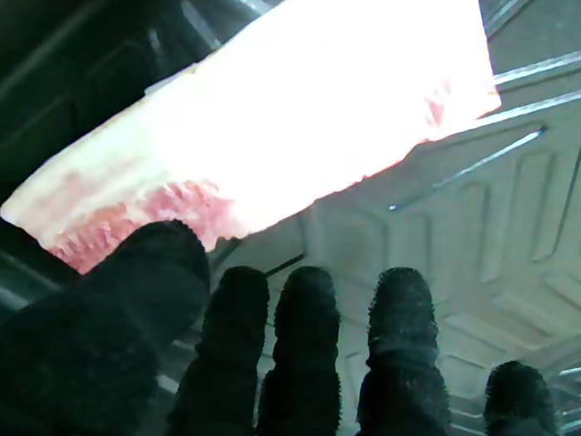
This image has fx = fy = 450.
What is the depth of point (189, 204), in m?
0.144
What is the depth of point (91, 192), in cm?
14.2
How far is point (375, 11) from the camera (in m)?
0.113
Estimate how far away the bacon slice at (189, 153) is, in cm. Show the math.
Actual size ≈ 14.9 cm
Opposite edges: (29, 233), (479, 10)
Size in pixels = √((479 − 29)² + (233 − 10)²) = 502 px
Distance from the camera = focal length × actual size / size in pixels = 450 × 14.9 / 502 = 13.4 cm
